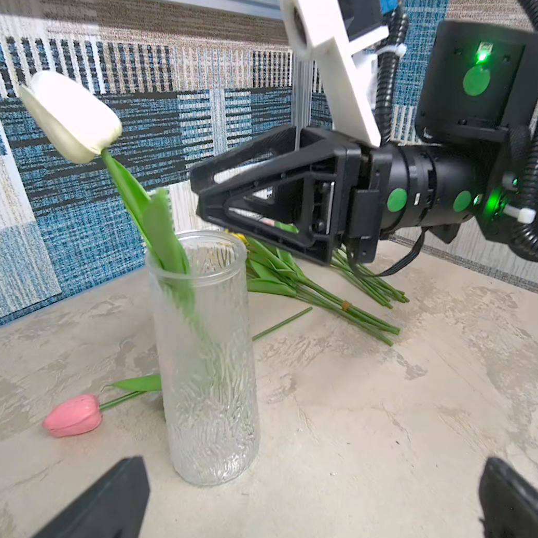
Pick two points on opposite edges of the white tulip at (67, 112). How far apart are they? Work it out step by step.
Physical size ≈ 2.8 cm
Edges: (45, 133), (90, 92)
Apparent size = sqrt((90 - 45)^2 + (133 - 92)^2) = 61 px
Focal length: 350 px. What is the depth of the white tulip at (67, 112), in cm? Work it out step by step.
Distance from the camera = focal length * physical size / apparent size = 350 * 2.8 / 61 = 16.1 cm
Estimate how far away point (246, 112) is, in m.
0.72
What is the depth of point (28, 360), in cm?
41.7
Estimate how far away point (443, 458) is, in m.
0.35
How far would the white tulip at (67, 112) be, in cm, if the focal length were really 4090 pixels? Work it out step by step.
Distance from the camera = focal length * physical size / apparent size = 4090 * 2.8 / 61 = 187.7 cm
